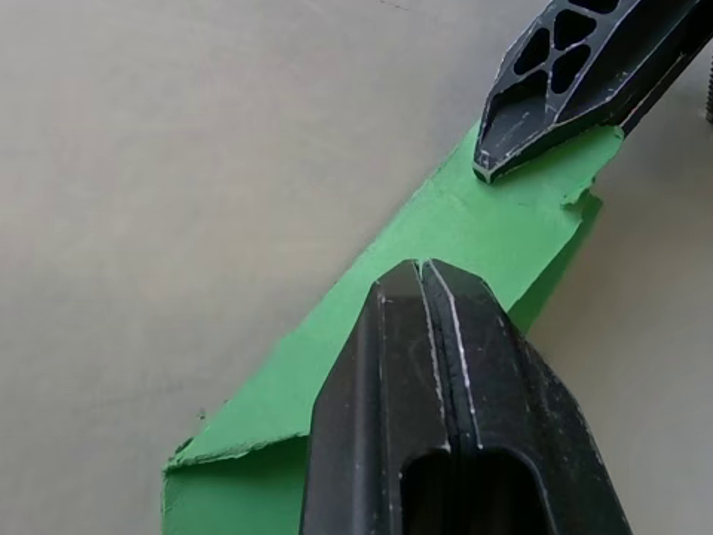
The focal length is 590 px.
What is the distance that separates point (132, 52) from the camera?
5.77 inches

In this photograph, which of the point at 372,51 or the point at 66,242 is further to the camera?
the point at 372,51

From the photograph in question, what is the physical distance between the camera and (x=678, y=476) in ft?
0.390

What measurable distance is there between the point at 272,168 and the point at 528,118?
0.193 ft

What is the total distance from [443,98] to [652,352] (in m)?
0.080

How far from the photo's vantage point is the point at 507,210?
0.121 metres

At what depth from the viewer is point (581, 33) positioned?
12.7cm

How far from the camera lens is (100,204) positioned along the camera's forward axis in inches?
4.91

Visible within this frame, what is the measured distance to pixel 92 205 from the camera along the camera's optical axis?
12.5cm

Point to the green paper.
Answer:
(342, 332)

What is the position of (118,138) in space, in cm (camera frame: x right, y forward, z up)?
(-5.4, 13.3, 2.9)

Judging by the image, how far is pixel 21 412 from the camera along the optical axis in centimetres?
10.4

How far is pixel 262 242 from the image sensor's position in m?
0.126

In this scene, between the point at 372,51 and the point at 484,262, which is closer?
the point at 484,262

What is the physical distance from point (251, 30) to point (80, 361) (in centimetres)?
9.6

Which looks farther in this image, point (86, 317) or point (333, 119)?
point (333, 119)

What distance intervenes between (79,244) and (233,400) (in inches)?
2.01

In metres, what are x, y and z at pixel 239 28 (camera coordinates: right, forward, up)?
(-0.031, 0.155, 0.064)
